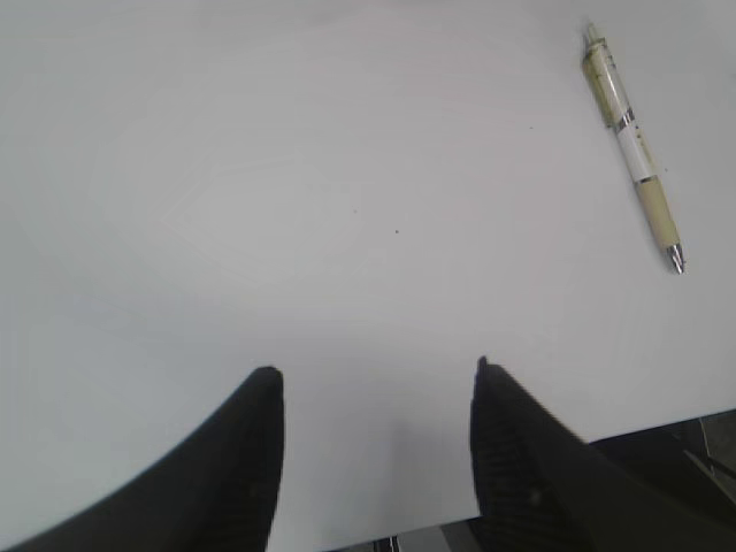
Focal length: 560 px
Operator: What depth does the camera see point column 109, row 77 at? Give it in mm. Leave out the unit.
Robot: 313
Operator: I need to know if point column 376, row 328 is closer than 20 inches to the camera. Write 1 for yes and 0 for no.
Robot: 1
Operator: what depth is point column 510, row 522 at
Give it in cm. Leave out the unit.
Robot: 9.5
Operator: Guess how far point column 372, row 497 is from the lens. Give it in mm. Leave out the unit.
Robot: 300
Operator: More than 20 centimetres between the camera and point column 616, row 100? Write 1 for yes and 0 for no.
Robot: 1
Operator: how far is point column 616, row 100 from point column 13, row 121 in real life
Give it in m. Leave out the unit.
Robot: 0.330
